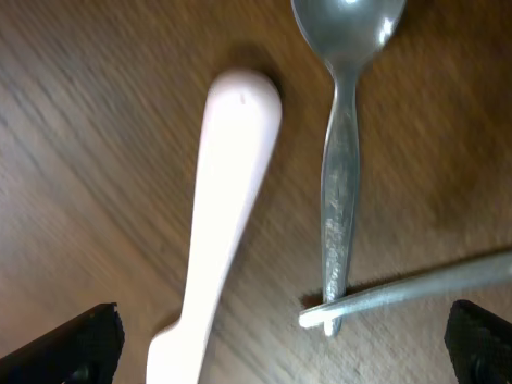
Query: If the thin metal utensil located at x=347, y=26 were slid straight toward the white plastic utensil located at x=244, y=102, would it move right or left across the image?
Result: left
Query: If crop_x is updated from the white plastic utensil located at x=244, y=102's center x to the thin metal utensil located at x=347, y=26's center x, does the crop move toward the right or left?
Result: right
